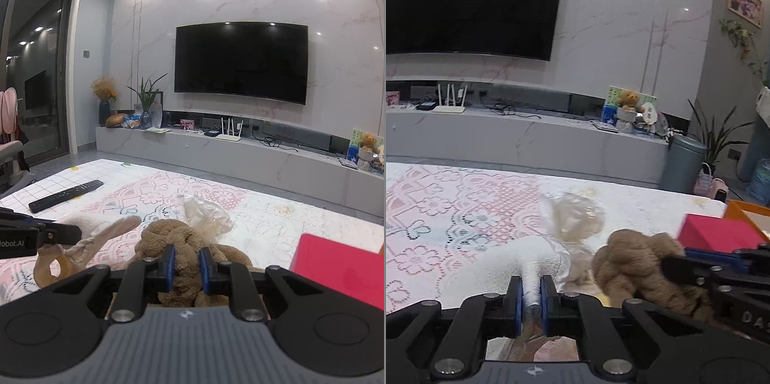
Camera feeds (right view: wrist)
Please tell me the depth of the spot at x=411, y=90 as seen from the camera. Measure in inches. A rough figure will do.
63 in
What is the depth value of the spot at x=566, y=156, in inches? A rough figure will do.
69 in
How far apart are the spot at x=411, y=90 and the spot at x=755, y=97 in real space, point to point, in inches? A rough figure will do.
105 in
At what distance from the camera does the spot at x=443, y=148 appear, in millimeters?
1599 mm
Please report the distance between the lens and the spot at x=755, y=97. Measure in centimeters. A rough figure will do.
203 cm
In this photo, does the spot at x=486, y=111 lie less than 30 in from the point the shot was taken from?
no
